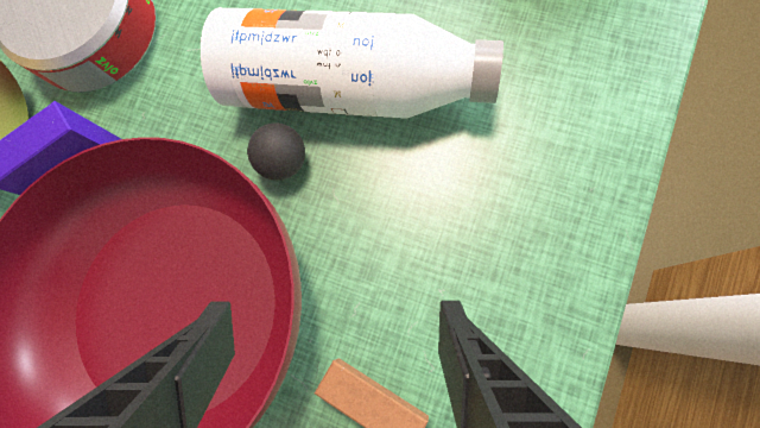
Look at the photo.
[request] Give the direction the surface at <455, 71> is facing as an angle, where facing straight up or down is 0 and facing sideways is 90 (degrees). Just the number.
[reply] 39
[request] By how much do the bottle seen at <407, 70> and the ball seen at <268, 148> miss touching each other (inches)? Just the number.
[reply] 0.3
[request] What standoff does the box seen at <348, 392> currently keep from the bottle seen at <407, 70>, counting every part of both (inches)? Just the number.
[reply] 4.9
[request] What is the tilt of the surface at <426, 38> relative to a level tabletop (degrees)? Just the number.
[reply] 26
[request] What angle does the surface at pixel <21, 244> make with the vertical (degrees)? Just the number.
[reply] 13
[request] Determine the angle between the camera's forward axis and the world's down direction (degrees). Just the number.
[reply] 14
